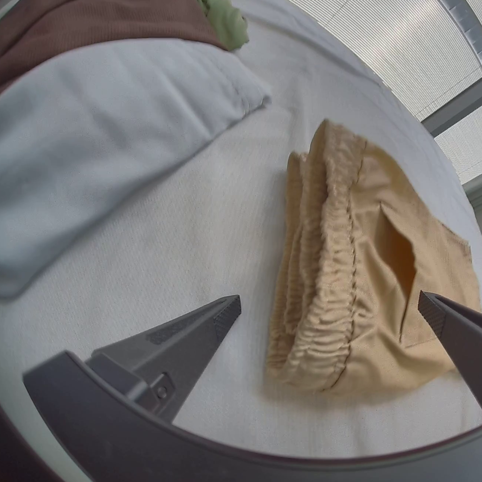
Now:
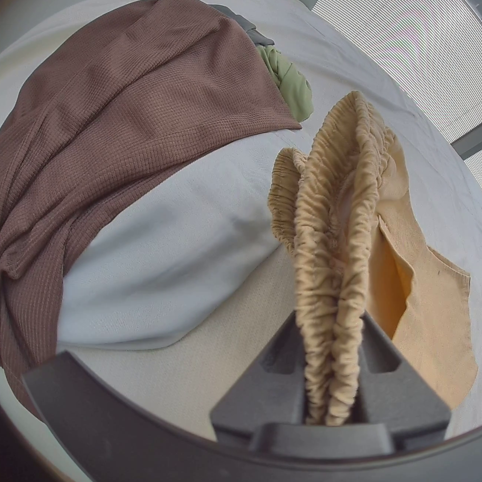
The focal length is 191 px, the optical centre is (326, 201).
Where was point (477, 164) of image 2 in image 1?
[448, 142]
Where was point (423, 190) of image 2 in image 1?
[392, 148]
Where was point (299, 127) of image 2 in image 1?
[227, 49]
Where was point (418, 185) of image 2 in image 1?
[385, 141]
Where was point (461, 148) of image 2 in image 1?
[431, 126]
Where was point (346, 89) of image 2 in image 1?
[299, 45]
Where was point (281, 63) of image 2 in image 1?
out of view
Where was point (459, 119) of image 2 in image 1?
[427, 97]
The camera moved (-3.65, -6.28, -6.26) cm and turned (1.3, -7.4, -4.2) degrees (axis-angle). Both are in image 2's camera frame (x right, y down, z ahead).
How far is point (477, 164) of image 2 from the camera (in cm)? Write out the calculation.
Match in image 1: (448, 142)
Lens distortion: too large to triangulate
Depth by eye ≈ 121.2 cm
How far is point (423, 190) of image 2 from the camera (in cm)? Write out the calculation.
Match in image 1: (392, 148)
Lens distortion: too large to triangulate
Depth by eye ≈ 41.2 cm
